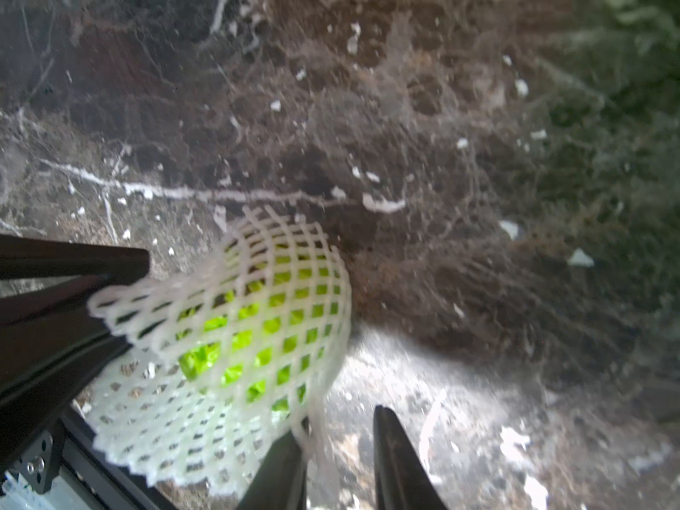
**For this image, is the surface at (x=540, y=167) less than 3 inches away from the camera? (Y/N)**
N.

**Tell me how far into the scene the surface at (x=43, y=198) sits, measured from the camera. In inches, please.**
Approximately 9.5 inches.

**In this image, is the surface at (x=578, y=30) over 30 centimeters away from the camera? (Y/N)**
N.

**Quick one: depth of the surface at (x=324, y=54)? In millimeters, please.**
Approximately 149 millimeters.

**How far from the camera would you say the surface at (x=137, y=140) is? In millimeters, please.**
Approximately 198 millimeters.

